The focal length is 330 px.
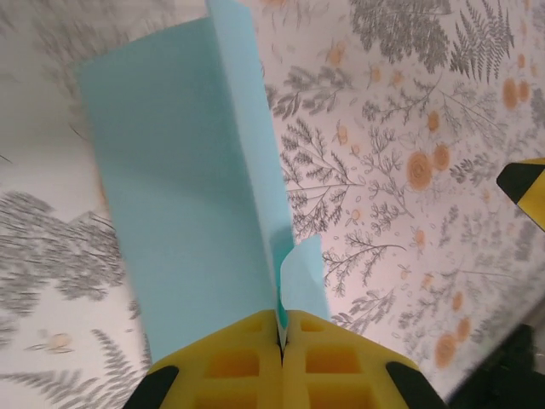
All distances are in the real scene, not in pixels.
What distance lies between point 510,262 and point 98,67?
0.511m

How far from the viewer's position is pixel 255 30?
0.739 ft

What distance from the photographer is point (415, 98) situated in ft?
1.052

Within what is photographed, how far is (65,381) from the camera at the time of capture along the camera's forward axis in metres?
0.172

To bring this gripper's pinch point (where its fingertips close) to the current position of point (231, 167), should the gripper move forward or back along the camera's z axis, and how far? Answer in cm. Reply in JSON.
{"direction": "forward", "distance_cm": 5.8}

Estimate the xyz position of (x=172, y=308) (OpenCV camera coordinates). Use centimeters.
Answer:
(-5.5, 5.4, 17.5)

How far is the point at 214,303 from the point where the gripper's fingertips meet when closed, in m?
0.084

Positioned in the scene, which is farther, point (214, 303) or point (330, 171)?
point (330, 171)

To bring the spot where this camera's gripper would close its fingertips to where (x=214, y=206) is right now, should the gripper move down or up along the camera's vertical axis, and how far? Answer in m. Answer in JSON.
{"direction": "up", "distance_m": 0.034}

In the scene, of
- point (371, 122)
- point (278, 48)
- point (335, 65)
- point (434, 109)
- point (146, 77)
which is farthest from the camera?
point (434, 109)

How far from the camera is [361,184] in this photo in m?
0.284

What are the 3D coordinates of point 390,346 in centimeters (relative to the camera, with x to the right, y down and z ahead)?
(10.9, 13.4, 31.3)

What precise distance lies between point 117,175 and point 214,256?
0.214ft

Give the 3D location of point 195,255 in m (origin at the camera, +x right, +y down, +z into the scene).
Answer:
(-0.040, 0.025, 0.166)

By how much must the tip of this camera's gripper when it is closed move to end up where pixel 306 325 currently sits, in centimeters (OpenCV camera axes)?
(0.6, -0.5, -1.3)

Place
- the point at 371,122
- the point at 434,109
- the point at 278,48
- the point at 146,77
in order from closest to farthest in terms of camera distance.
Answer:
the point at 146,77, the point at 278,48, the point at 371,122, the point at 434,109

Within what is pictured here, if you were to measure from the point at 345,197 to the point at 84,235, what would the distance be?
0.621 ft

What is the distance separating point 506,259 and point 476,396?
0.175 metres

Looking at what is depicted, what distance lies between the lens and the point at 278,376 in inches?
2.38

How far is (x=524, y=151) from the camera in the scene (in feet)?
1.483

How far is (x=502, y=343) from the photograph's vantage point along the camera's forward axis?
17.27 inches

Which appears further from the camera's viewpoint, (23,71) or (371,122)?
(371,122)

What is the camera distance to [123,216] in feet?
0.567

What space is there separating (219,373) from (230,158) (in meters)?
0.099

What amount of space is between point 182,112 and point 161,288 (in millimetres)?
91

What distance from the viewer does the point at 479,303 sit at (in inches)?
15.71
